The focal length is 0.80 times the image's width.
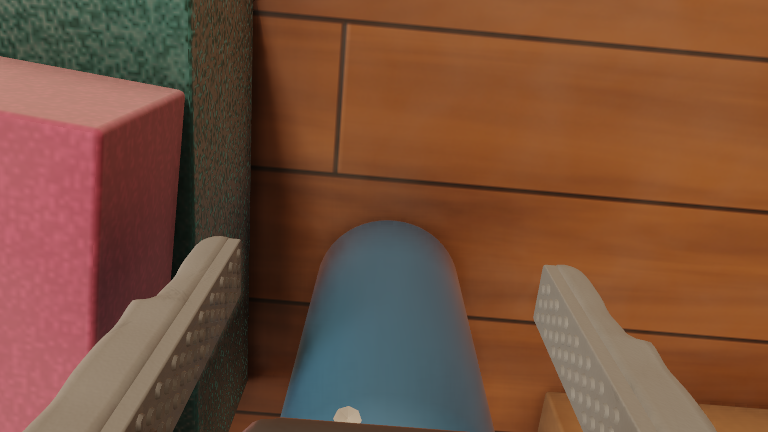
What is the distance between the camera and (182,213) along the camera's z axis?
0.667 feet

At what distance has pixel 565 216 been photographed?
0.298 meters

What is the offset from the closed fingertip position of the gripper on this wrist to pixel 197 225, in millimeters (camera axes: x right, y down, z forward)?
(-65, -14, 41)

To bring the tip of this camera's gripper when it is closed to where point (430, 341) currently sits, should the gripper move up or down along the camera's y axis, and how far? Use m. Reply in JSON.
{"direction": "down", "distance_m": 0.023}

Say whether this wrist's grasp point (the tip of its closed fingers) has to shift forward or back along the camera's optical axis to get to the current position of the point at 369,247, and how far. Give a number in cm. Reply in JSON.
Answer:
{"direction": "forward", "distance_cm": 9.7}

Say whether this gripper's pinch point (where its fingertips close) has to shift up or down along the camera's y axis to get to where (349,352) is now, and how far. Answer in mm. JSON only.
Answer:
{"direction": "down", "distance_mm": 25}

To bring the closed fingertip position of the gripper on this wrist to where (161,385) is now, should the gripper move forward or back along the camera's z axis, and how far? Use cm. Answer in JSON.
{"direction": "back", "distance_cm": 6.3}

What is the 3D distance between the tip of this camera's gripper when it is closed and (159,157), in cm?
7.4

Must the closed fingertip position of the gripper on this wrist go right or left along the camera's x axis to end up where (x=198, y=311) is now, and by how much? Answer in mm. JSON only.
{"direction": "left", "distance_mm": 40}

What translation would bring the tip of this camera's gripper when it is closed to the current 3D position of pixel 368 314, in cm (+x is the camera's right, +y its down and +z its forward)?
(-0.7, 1.6, 4.1)

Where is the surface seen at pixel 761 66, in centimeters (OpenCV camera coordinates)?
(16.8, -6.6, 27.3)

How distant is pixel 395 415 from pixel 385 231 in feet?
0.423

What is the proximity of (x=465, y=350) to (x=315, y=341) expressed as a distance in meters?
0.051

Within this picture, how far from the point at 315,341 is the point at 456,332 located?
0.049 m

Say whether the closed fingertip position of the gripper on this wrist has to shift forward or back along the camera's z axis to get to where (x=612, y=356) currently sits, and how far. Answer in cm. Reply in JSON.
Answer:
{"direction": "back", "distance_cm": 4.5}

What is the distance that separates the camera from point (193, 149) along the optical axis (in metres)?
0.197

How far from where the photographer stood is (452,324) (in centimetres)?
21.9

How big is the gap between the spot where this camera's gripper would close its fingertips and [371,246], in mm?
98

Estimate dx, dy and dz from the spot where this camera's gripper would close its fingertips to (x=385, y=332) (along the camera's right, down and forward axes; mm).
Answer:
(-1, 20, 28)

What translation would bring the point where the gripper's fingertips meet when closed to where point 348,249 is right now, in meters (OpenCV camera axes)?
(-0.017, -0.002, 0.104)
